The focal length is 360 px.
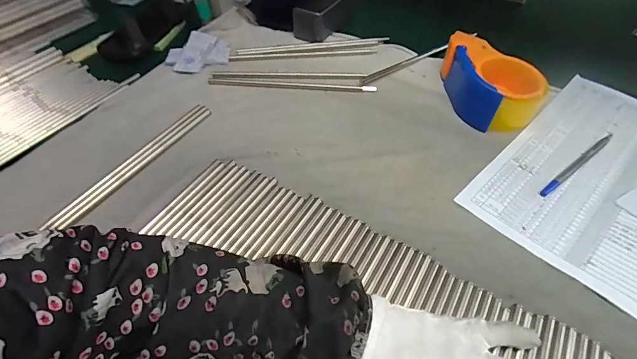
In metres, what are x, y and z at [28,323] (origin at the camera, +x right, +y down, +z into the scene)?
(-0.152, 0.075, 0.190)

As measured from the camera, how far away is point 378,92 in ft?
1.614

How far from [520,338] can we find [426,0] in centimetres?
67.7

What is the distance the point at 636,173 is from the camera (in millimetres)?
384

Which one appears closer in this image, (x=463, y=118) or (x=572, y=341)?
(x=572, y=341)

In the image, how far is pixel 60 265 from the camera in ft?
0.690

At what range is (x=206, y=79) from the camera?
51.8cm

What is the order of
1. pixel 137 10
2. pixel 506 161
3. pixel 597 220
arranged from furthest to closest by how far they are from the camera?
pixel 137 10 > pixel 506 161 > pixel 597 220

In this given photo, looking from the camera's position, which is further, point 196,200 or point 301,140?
point 301,140

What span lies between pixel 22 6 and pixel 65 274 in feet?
2.028

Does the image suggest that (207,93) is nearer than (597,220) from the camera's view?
No

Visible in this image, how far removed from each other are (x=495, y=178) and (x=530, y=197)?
38 millimetres

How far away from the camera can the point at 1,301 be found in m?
0.188

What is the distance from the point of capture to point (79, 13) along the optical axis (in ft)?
2.124

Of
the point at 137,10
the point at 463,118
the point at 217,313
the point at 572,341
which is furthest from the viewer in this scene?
the point at 137,10

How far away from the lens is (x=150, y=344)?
0.222 metres

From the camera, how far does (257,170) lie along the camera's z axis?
16.06 inches

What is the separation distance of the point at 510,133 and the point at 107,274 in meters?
0.436

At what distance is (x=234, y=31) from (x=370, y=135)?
0.330 metres

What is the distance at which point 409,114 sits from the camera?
45.5 cm

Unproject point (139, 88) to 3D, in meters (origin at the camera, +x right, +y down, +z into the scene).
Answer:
(-0.254, -0.129, 0.511)

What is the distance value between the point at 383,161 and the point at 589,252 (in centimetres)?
20.9

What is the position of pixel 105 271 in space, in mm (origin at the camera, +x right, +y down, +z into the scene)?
(-129, 56, 219)
